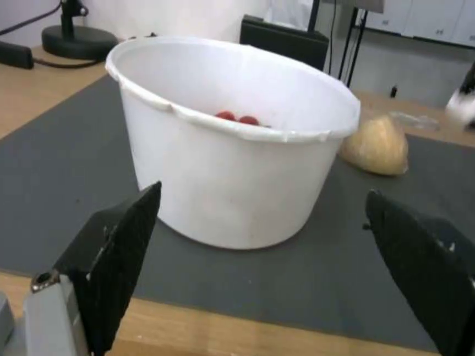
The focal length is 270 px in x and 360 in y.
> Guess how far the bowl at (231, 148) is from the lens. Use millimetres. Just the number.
172
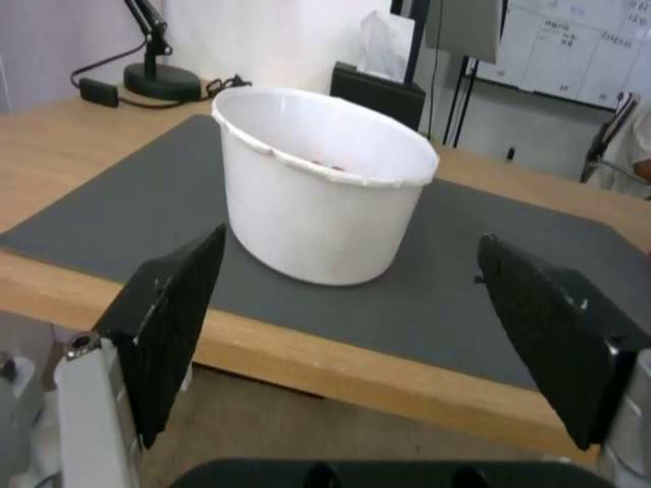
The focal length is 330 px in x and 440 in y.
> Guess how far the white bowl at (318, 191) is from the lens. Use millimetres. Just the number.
255
